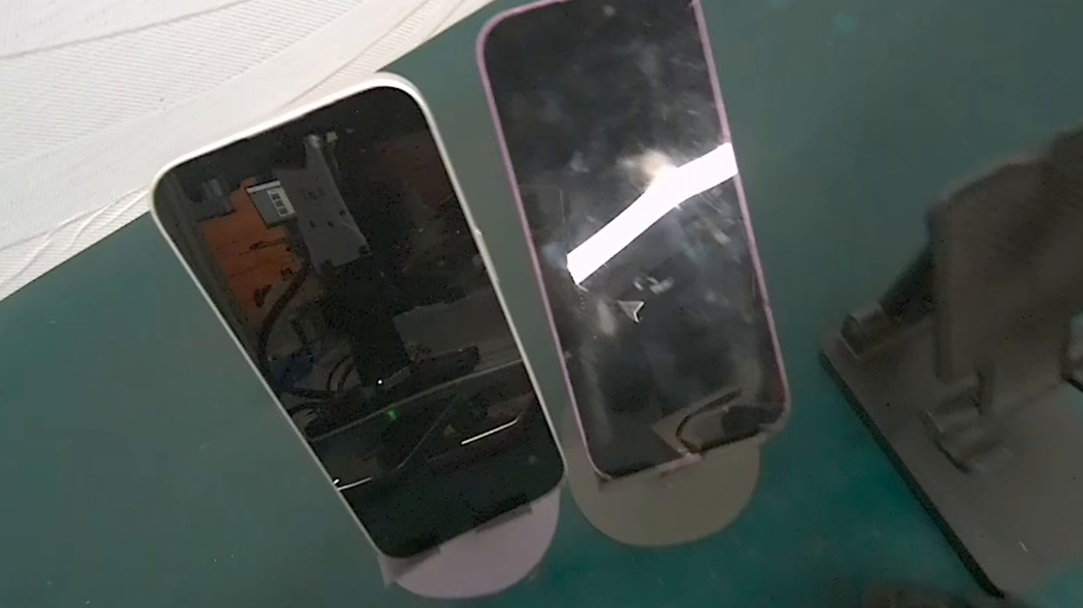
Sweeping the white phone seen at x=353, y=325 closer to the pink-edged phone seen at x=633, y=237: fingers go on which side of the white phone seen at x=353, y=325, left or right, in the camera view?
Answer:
left
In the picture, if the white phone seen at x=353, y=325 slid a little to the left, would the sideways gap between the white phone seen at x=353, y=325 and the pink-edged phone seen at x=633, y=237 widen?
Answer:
yes
